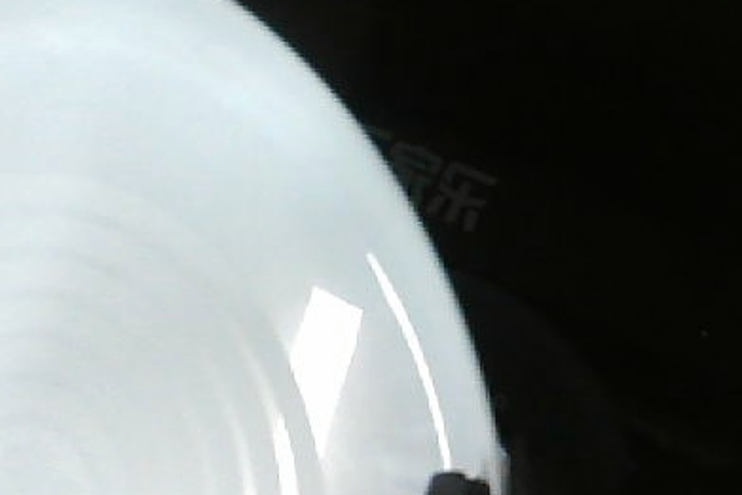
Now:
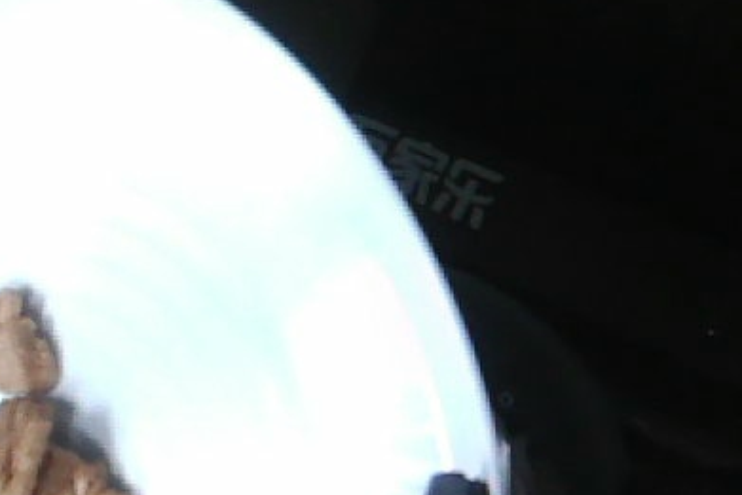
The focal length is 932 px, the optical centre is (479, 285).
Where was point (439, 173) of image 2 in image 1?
[432, 176]
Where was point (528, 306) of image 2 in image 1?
[523, 307]
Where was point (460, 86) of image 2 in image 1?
[454, 89]
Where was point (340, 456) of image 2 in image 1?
[334, 457]
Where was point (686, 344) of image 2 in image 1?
[680, 344]
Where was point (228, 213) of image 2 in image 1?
[222, 217]
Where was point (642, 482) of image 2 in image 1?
[637, 482]
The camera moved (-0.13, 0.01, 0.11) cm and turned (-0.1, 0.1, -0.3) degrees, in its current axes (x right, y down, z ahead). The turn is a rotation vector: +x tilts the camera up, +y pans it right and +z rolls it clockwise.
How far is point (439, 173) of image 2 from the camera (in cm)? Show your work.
Match in image 1: (432, 176)
Lens distortion: small
Corrected for the turn = (432, 176) rotated by (0.1, -0.1, 0.3) degrees = (431, 174)
Parallax in x = 431 − 439 = -8 px, too small to triangulate
Depth ≈ 22.6 cm
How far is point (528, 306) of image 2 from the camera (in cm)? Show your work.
Match in image 1: (523, 307)
Lens distortion: small
Corrected for the turn = (523, 307) rotated by (0.1, -0.1, 0.3) degrees = (521, 306)
Parallax in x = 521 − 528 = -7 px, too small to triangulate
Depth ≈ 21.5 cm
